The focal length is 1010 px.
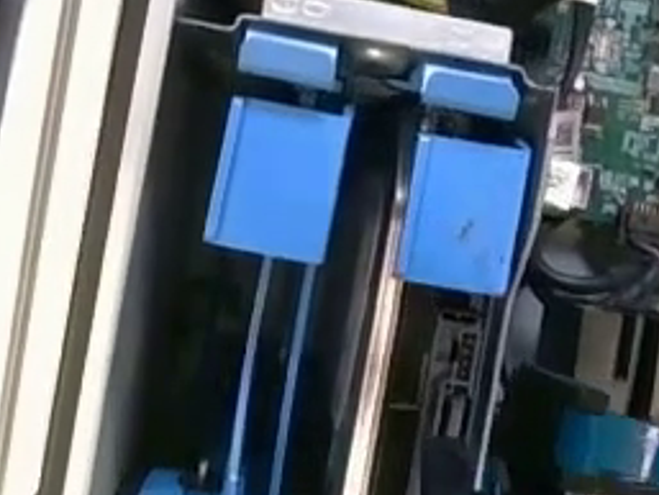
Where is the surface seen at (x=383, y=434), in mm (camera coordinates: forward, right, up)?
(190, 10, -34)

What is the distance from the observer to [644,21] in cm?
31.4

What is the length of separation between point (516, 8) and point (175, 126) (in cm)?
10.4

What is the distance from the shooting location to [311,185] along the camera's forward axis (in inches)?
7.00

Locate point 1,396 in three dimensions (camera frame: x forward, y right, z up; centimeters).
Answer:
(33.6, -10.4, -4.7)

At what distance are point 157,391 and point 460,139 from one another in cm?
11.6

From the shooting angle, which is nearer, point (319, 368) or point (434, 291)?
point (434, 291)

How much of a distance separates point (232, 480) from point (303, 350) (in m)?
0.031

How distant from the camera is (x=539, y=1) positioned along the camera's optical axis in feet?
0.808

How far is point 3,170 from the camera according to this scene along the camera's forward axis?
331mm

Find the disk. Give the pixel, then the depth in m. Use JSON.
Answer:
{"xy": [460, 306], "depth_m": 0.188}

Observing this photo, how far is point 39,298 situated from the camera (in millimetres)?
333

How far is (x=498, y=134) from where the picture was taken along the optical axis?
18.5 cm

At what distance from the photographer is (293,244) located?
178 millimetres

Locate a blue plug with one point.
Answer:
(629, 447)

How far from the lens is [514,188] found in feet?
0.591

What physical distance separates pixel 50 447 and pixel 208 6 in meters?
0.088
